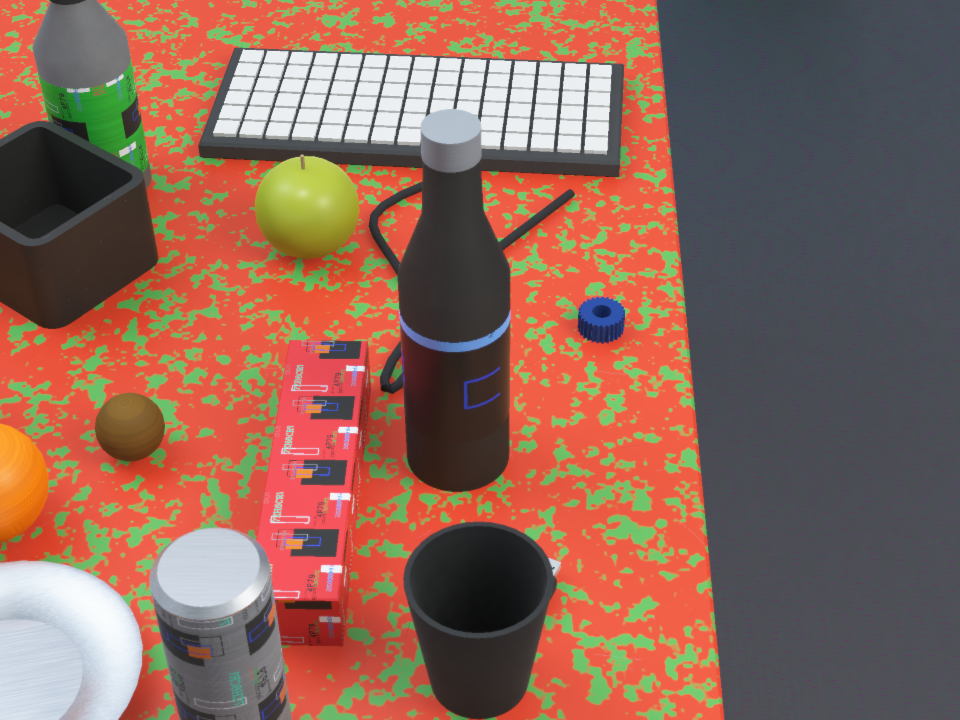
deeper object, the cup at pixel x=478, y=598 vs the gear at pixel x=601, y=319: The gear.
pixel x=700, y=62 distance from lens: 2624 millimeters.
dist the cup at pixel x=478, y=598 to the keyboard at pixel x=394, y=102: 480 millimeters.
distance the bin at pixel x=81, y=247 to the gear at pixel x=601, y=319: 329 millimeters.
